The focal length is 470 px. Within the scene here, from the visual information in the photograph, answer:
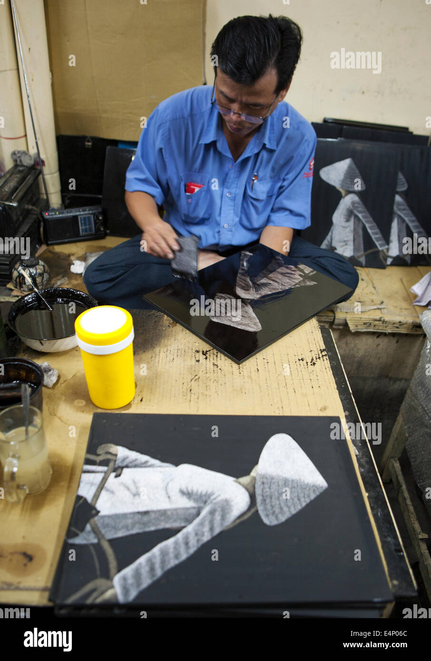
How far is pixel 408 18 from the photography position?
2.23m

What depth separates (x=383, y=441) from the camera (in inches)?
87.0

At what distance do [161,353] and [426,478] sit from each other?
101 centimetres

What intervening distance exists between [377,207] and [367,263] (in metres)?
0.28

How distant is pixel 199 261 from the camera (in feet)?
5.88

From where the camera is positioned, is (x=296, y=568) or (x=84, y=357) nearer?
(x=296, y=568)

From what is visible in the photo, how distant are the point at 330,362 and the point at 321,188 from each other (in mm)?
1335

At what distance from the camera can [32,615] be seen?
85 centimetres

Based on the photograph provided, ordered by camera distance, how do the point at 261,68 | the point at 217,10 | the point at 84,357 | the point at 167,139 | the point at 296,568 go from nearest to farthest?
the point at 296,568, the point at 84,357, the point at 261,68, the point at 167,139, the point at 217,10

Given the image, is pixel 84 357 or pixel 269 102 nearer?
pixel 84 357

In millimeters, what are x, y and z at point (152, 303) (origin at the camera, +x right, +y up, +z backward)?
(-183, 79, -1355)

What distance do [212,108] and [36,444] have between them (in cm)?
138

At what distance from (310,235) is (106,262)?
1.06 m

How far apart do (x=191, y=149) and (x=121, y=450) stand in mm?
1251

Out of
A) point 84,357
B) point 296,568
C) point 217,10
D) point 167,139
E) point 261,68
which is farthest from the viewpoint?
point 217,10

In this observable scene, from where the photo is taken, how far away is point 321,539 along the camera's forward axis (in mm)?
820

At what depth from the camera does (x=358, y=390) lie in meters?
2.25

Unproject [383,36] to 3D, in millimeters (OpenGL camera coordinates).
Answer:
(820, 1432, -2277)

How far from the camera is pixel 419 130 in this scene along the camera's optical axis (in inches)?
99.5

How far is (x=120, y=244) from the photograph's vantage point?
194cm

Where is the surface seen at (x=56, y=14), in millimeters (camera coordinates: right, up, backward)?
(-734, 1455, -2154)

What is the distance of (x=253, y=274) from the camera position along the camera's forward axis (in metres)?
1.48

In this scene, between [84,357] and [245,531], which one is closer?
[245,531]
